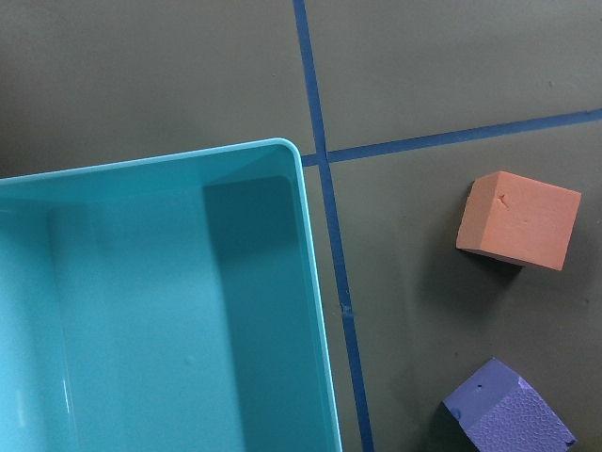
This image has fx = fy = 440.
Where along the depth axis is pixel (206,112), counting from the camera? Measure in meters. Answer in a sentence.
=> Along the camera's viewing axis, pixel (206,112) is 0.386 m out.
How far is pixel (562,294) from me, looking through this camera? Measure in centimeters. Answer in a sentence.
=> Looking through the camera, pixel (562,294) is about 38.0 cm away.
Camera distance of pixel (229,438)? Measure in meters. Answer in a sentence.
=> In this image, the depth of pixel (229,438) is roughly 0.382 m.
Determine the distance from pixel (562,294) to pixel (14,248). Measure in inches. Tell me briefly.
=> Straight-line distance, pixel (562,294) to pixel (14,248): 18.1 in.
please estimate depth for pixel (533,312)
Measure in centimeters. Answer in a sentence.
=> Pixel (533,312) is at a depth of 38.0 cm.
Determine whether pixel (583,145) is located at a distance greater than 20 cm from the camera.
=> yes
